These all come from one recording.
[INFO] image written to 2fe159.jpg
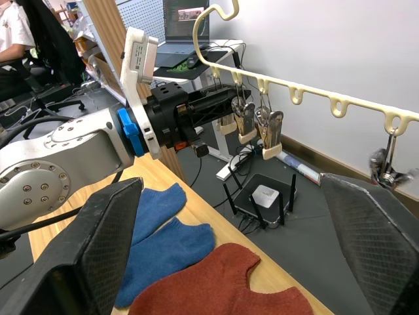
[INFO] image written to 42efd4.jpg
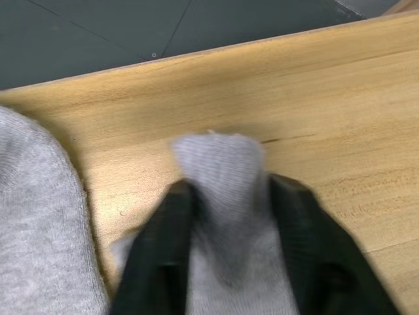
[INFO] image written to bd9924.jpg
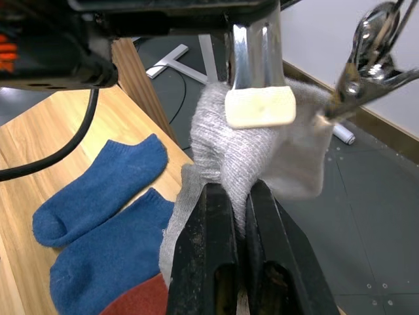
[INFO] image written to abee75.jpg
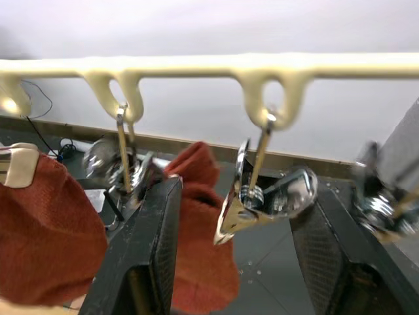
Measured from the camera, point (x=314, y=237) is 3 inches away.
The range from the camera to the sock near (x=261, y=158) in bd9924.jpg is 3 inches.
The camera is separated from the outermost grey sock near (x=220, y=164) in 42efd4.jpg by 3 inches.
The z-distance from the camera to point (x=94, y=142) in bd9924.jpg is 15 inches.
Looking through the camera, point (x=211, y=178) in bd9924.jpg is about 4 inches away.
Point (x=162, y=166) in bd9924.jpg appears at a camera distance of 13 inches.
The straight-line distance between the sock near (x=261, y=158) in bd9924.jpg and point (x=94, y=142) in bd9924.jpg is 14 inches.
